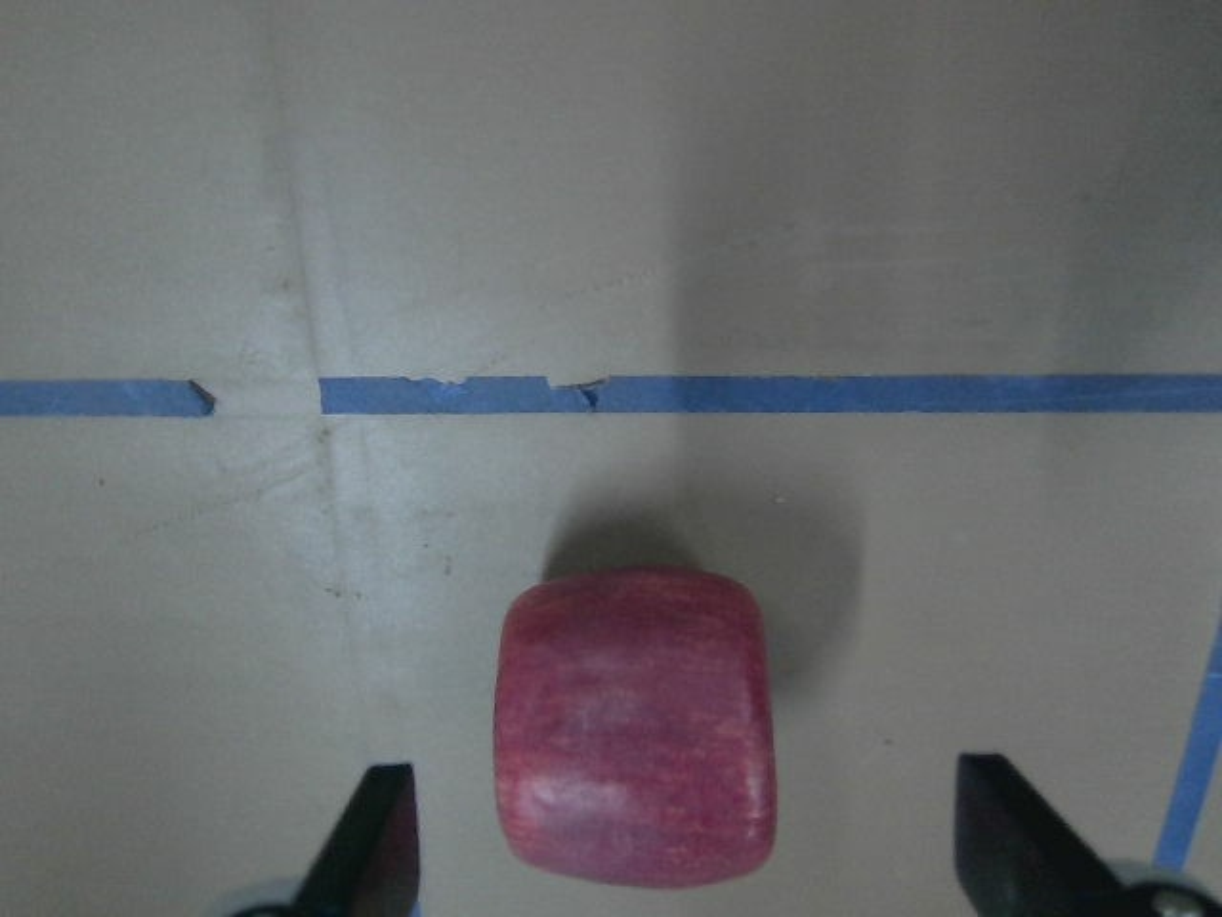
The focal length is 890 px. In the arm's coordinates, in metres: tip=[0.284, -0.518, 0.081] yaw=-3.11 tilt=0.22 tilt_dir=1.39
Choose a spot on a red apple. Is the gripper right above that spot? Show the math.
Red apple: at (634, 721)
Spot straight below the gripper: (675, 661)
Error right in the image ≈ -0.009 m
Error up in the image ≈ -0.010 m
Image right, in the arm's axes = (cos(yaw), sin(yaw)) = (cos(-3.11), sin(-3.11)) = (-1.000, -0.032)
Image up, in the arm's axes = (-sin(yaw), cos(yaw)) = (0.032, -1.000)
Move = error right × image right + error up × image up = -0.009 × (-1.000, -0.032) + (-0.010) × (0.032, -1.000) = (0.009, 0.010) m
Target = tip + move = (0.284, -0.518) + (0.009, 0.010) = (0.293, -0.508) m
Length of the move = √(0.009² + 0.010²) = 0.013 m
Lined up (within 0.02 m)? 0.013 < 0.02, so yes
